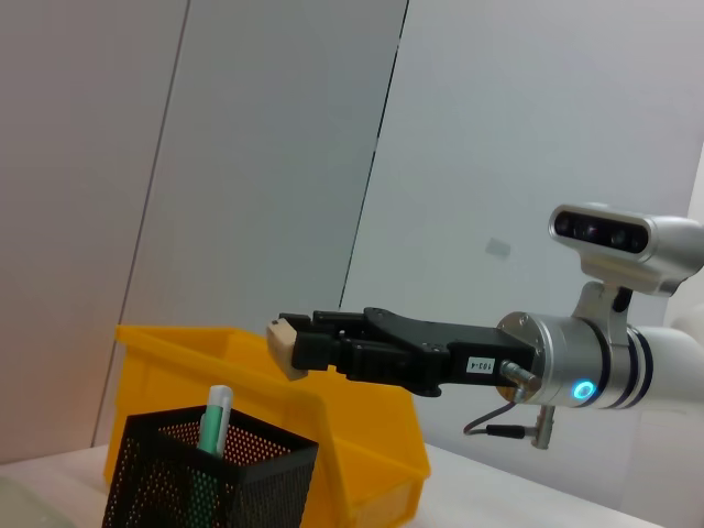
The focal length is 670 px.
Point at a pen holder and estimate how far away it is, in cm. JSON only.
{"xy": [210, 480], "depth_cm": 30.1}
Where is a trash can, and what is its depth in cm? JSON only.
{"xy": [352, 441], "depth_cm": 54.6}
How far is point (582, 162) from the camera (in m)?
0.855
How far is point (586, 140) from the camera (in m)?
0.855
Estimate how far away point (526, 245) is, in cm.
87.4
